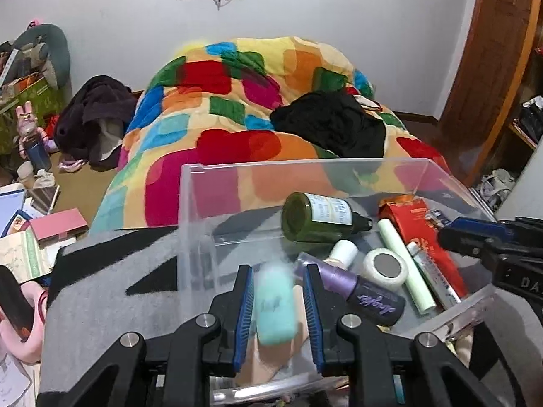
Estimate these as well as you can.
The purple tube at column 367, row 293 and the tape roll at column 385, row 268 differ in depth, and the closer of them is the purple tube.
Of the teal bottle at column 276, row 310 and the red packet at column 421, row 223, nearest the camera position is the teal bottle.
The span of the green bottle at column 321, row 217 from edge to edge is 41 mm.
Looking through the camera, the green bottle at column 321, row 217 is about 197 mm away.
